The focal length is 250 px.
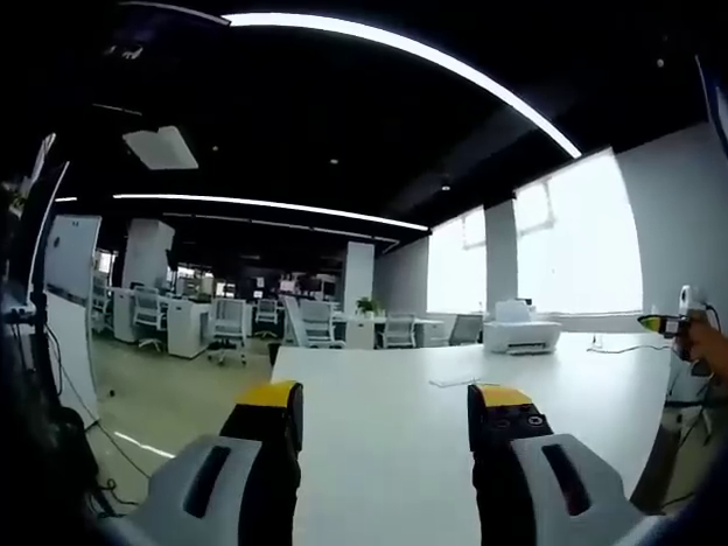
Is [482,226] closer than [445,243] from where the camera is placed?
Yes

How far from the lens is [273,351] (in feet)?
11.060

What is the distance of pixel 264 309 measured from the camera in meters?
5.183

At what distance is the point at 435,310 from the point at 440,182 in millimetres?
2503

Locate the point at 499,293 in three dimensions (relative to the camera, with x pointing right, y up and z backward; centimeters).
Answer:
(191.4, -29.2, -308.4)

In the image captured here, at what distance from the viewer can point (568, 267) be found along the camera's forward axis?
207.3 centimetres

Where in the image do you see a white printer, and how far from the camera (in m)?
[522,335], 1.018 m

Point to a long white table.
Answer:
[387, 460]

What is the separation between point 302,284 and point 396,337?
3.257 metres

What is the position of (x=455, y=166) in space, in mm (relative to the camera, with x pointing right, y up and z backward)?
(1167, 1387, -2804)

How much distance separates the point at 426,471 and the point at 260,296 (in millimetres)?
5828

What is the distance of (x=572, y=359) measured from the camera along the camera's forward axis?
0.705 m

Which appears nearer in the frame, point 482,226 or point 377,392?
point 377,392

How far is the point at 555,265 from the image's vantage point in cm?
225.0

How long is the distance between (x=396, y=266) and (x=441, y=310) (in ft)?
7.580

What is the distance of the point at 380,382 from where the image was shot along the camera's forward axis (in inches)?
26.01

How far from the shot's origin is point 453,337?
2.840m

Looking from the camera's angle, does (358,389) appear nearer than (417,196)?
Yes

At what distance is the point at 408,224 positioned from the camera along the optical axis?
4689 millimetres
